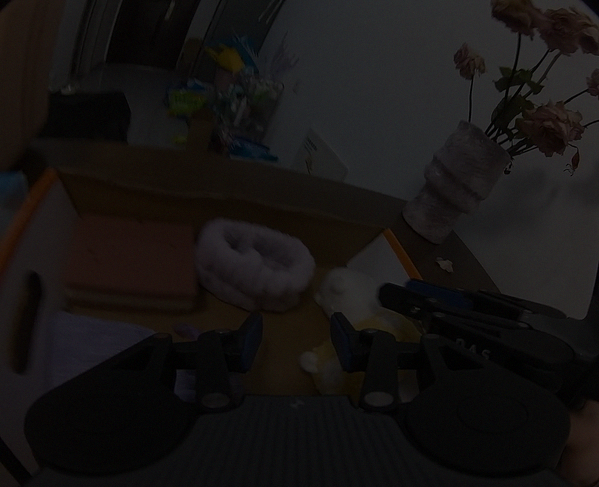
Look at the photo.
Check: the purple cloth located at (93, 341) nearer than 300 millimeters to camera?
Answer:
Yep.
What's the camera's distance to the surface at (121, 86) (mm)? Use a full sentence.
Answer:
From the lens, the surface at (121, 86) is about 2292 millimeters away.
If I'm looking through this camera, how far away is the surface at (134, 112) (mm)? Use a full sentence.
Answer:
The picture puts the surface at (134, 112) at a depth of 1977 millimeters.
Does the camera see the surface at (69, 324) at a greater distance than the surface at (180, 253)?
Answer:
Nope.
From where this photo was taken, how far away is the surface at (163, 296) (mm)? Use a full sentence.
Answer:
The distance between the lens and the surface at (163, 296) is 174 millimeters.
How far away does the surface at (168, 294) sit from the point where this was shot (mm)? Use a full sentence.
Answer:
From the look of it, the surface at (168, 294) is 175 millimeters from the camera.
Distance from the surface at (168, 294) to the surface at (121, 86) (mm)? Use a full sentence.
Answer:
The real-world distance between the surface at (121, 86) and the surface at (168, 294) is approximately 3422 millimeters.
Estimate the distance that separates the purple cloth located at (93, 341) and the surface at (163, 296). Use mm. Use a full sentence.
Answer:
The actual distance between the purple cloth located at (93, 341) and the surface at (163, 296) is close to 62 millimeters.
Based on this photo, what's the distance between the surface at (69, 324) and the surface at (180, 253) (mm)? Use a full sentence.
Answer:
The straight-line distance between the surface at (69, 324) and the surface at (180, 253) is 101 millimeters.
